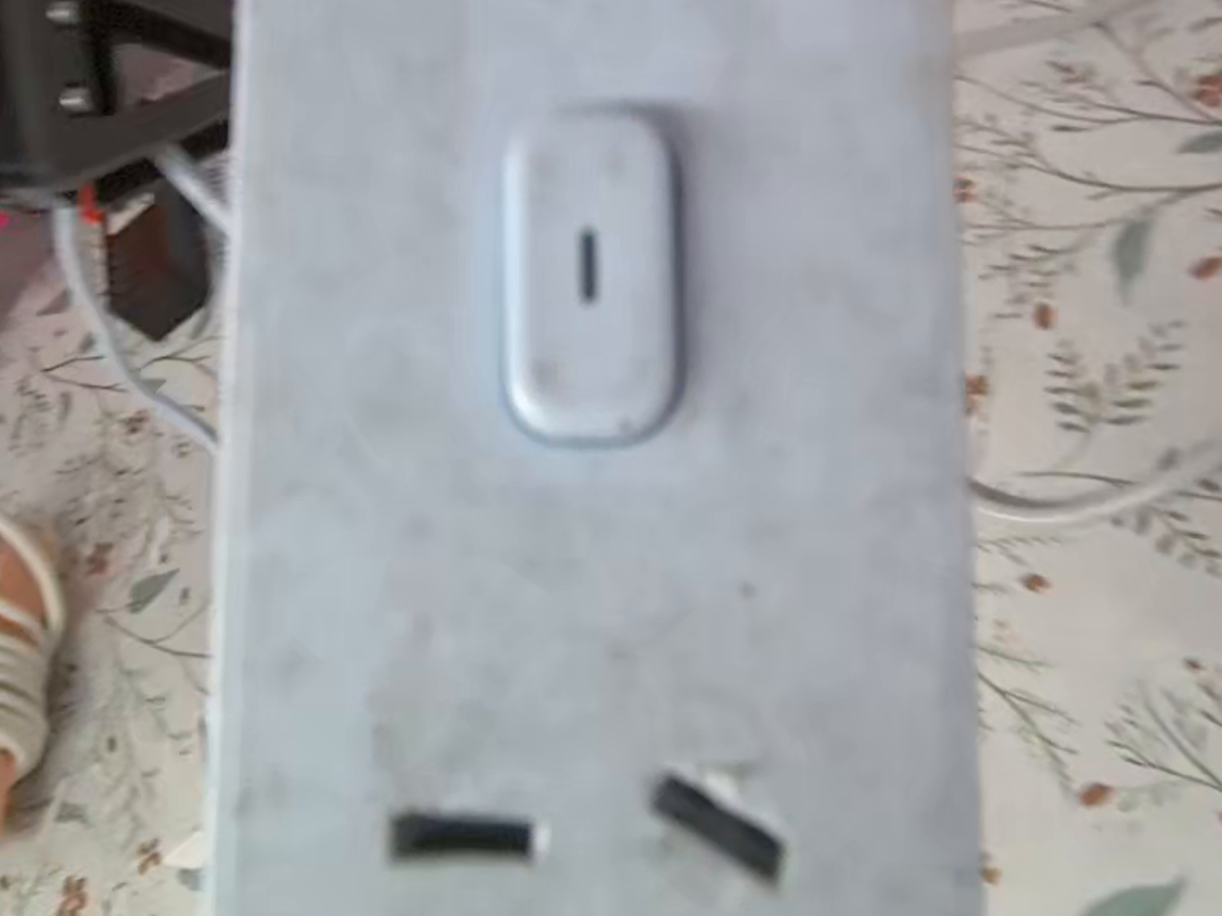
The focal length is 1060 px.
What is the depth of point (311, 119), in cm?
6.6
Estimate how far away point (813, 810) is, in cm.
6.2
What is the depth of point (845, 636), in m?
0.064
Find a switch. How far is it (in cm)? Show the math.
Position in the image: (591, 195)
Opposite edges: (592, 110), (592, 444)
Apparent size = 444 - 110 = 334 px
Physical size ≈ 1.9 cm
Depth = focal length · physical size / apparent size = 1060 · 1.9 / 334 = 6.0 cm
